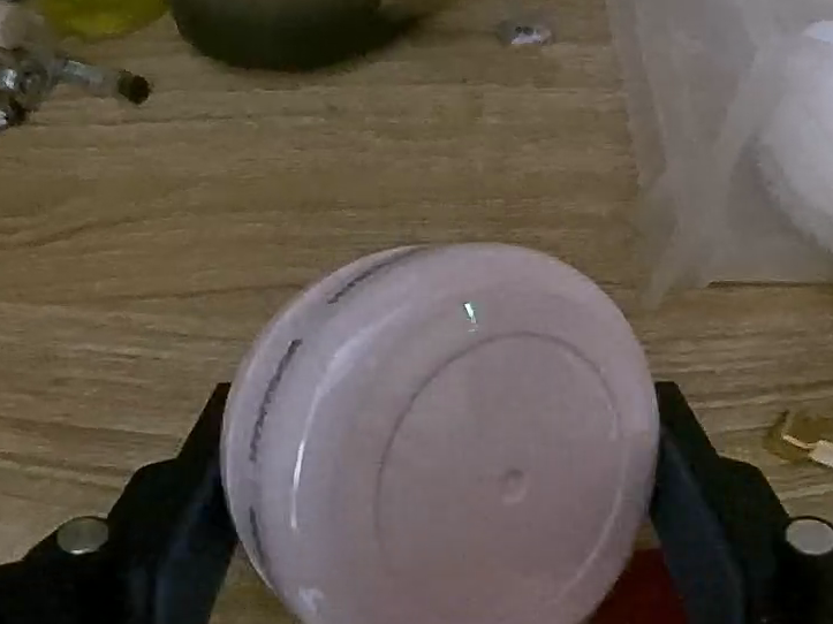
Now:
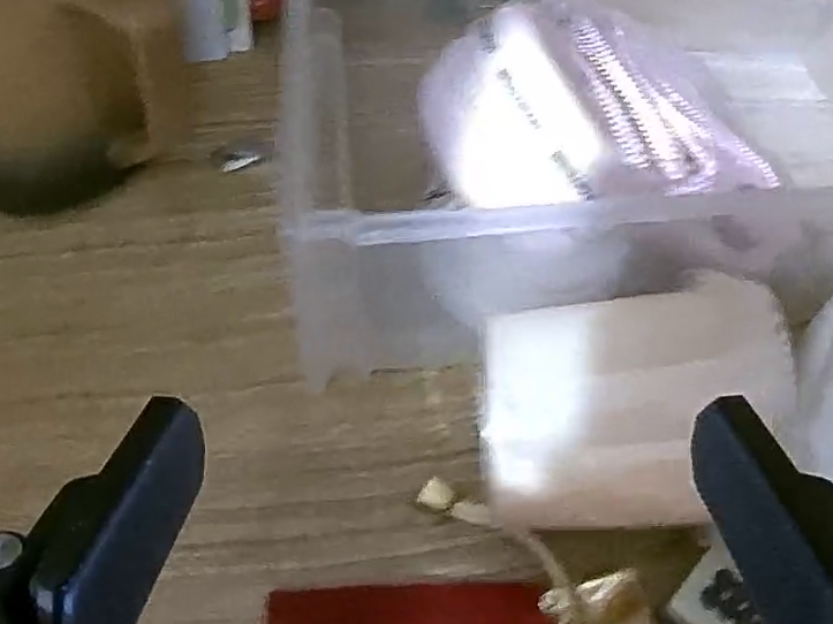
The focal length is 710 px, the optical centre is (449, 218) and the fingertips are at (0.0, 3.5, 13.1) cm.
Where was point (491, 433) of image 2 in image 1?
out of view
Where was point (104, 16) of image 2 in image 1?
out of view
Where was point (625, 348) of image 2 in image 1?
out of view
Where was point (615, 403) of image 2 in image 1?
out of view
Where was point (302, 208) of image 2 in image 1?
[759, 32]
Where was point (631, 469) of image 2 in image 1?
out of view
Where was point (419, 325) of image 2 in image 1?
[772, 230]
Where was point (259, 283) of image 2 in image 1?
[573, 169]
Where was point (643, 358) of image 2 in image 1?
out of view
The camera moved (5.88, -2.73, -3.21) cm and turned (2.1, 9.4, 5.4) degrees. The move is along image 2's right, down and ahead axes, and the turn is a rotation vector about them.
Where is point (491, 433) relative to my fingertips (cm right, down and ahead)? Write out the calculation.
Same point in image 1: out of view, so can't triangulate
Depth by eye ~ 14.3 cm
Right of the camera ~ 0.9 cm
Down from the camera ~ 4.5 cm
From the fingertips = (right, down, depth) - fingertips = (0.9, 4.5, 14.3) - (0.0, 3.5, 13.1) = (0.9, 1.0, 1.2) cm
If I closed now, would that point be between the fingertips? maybe
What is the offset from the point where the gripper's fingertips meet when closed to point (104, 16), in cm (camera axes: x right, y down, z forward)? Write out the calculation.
Same point in image 1: out of view, so can't triangulate
Depth by eye ~ 15.9 cm
Right of the camera ~ -8.7 cm
Down from the camera ~ -5.1 cm
From the fingertips = (right, down, depth) - fingertips = (-8.7, -5.1, 15.9) - (0.0, 3.5, 13.1) = (-8.7, -8.6, 2.8) cm
If I closed now, would that point be between the fingertips? no
